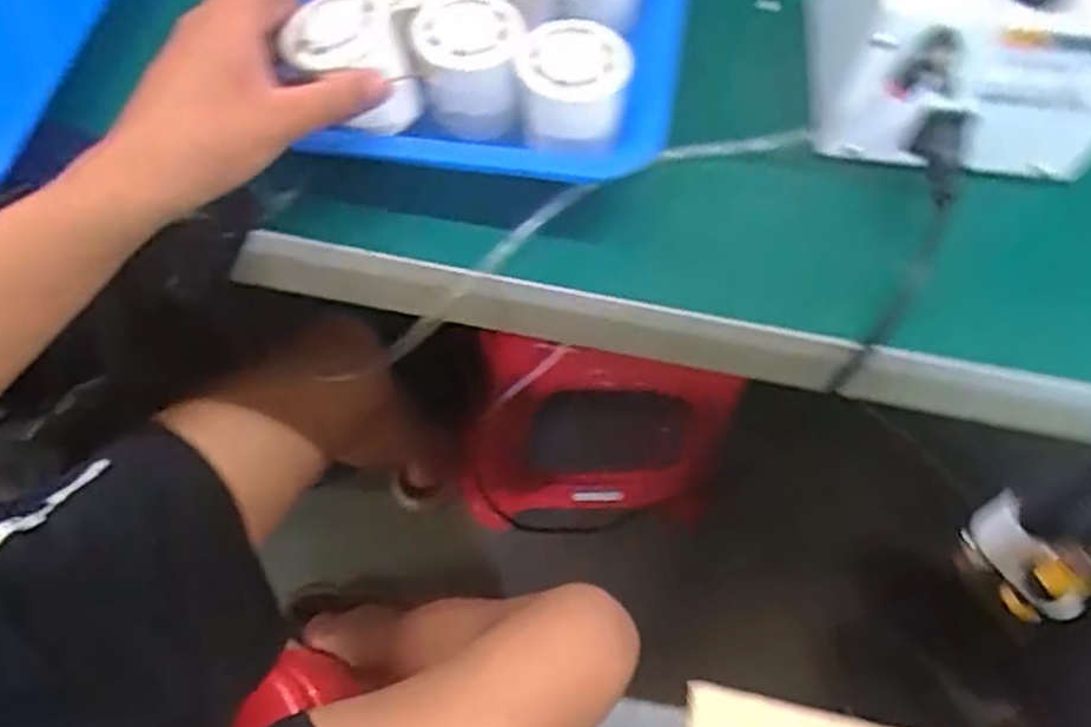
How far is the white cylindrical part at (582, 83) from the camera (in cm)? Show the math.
Endpoints: (574, 18), (574, 145)
True size ~ 7.0 cm
Size in the image = 145 - 18 = 127 px
Focal length ~ 800 px
Depth = focal length * true size / size in the image = 800 * 7.0 / 127 = 44.1 cm
